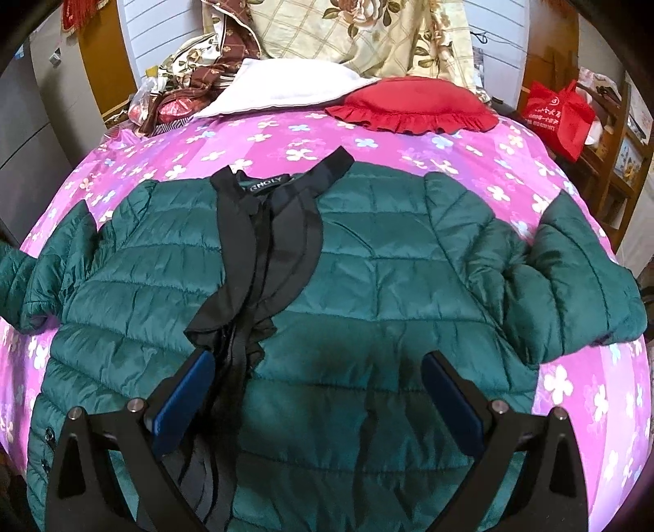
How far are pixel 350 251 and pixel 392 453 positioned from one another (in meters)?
0.151

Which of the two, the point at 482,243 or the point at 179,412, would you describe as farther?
the point at 482,243

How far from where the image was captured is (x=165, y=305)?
177mm

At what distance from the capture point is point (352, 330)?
0.528 ft

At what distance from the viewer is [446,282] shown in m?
0.171

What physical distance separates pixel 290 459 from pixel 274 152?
1.277ft

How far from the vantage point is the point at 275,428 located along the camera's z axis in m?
0.124

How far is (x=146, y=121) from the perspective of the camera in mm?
595

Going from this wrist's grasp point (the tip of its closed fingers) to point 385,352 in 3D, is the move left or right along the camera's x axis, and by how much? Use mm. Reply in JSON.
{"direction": "right", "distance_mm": 43}

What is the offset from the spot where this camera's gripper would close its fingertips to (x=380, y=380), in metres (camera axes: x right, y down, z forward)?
(0.038, 0.024, 0.009)

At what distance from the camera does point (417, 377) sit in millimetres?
137

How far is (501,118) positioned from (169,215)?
0.764 m

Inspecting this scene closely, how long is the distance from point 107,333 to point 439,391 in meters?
0.245

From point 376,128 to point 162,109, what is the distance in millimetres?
720

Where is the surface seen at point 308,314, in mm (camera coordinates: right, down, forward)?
(-5, 24, 170)

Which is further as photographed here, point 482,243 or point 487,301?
point 482,243

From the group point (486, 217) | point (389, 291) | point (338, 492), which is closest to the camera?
point (338, 492)

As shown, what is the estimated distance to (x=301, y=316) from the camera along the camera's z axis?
0.169m

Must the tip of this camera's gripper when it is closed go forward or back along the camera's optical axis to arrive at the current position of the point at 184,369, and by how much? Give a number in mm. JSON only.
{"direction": "back", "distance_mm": 42}

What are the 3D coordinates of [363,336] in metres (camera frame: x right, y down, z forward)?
(0.031, 0.036, 0.158)

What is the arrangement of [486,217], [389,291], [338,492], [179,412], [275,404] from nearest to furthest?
[179,412] → [338,492] → [275,404] → [389,291] → [486,217]

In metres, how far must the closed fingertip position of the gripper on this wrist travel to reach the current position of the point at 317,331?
0.032

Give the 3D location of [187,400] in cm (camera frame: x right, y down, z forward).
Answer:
(-4.9, 4.6, 7.9)

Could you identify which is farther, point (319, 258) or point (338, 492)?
point (319, 258)

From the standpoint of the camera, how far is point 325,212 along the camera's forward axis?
227mm

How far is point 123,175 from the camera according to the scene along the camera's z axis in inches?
16.16

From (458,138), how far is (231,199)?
424mm
